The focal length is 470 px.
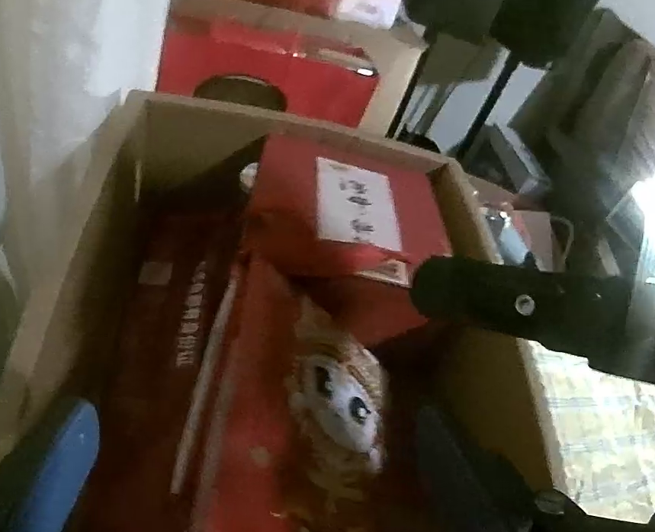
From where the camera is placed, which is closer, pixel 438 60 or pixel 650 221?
pixel 650 221

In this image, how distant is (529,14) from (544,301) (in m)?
0.918

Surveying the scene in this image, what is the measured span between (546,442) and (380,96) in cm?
58.9

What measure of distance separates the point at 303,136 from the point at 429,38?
0.612m

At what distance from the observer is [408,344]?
280 mm

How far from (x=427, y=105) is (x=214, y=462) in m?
1.111

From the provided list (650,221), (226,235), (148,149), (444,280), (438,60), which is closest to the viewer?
(444,280)

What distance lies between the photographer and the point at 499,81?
0.946 meters

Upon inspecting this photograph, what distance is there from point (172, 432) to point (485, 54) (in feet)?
3.541

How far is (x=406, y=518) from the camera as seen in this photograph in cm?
23.4

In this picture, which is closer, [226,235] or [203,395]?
[203,395]

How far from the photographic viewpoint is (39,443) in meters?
0.081

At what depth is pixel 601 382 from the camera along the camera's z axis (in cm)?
41.8

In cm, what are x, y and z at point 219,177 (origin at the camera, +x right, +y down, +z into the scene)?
(-7.6, -6.4, 32.8)

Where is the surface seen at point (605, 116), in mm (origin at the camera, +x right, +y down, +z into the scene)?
(657, -342, 923)

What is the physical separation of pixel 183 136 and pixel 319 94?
12.14 inches

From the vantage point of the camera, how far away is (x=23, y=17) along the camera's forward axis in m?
0.187

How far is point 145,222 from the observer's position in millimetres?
331

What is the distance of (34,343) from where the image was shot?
0.146m

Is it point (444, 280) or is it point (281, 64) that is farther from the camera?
point (281, 64)

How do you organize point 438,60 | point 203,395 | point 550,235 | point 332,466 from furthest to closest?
point 438,60, point 550,235, point 332,466, point 203,395

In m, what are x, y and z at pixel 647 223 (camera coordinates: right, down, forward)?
(0.552, -0.075, 0.669)

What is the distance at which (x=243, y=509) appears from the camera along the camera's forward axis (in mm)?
141
